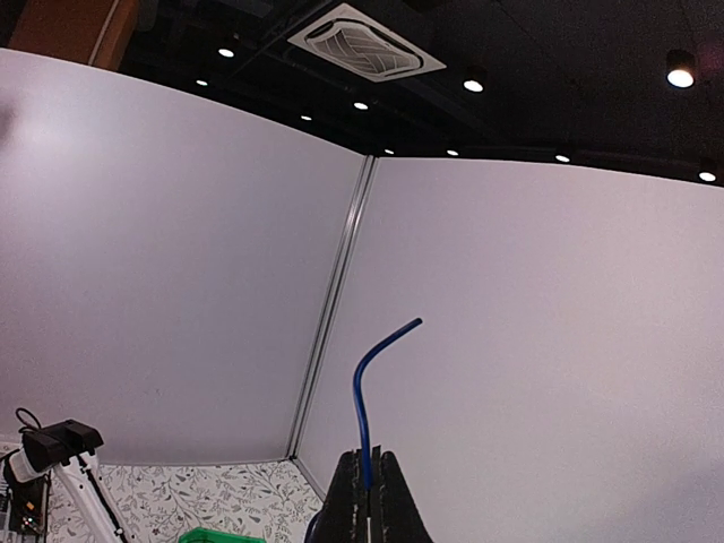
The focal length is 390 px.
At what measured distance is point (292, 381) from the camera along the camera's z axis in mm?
1086

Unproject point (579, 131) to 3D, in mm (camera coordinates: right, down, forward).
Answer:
(2399, -1521, 3642)

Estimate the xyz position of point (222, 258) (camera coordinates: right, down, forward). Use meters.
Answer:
(-0.344, -0.025, 0.899)

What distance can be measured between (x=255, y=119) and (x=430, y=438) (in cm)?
82.3

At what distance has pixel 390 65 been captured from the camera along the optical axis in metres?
2.786

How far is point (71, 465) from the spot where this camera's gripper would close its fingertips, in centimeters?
51.3

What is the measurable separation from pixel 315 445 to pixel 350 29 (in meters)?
2.584

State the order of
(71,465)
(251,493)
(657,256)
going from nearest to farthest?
(71,465) < (657,256) < (251,493)

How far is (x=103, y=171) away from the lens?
0.696 m

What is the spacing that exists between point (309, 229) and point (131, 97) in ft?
1.834

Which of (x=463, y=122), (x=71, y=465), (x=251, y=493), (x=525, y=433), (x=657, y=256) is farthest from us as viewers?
(x=463, y=122)

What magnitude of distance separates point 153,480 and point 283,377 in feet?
1.558

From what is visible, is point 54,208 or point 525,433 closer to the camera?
point 525,433

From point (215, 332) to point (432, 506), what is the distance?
661 mm

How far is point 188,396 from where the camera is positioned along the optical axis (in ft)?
3.007

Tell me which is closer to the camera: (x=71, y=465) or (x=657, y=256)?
(x=71, y=465)

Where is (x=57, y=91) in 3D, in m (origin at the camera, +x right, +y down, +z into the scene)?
(-0.662, -0.384, 0.588)

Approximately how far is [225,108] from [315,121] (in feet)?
13.820

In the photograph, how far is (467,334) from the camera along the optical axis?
0.713 m

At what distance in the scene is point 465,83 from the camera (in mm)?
2569

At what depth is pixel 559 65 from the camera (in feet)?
9.283

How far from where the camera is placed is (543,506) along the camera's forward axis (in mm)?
507

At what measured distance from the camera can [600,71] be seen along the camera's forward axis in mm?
2641

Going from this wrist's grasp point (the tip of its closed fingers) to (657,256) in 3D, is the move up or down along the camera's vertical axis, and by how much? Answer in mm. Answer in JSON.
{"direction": "up", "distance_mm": 71}

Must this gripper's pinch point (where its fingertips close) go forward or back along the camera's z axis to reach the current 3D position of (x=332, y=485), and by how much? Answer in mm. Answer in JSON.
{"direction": "back", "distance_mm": 19}

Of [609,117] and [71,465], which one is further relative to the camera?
[609,117]

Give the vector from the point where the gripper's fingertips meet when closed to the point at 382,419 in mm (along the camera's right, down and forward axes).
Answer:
(44, 297, 758)
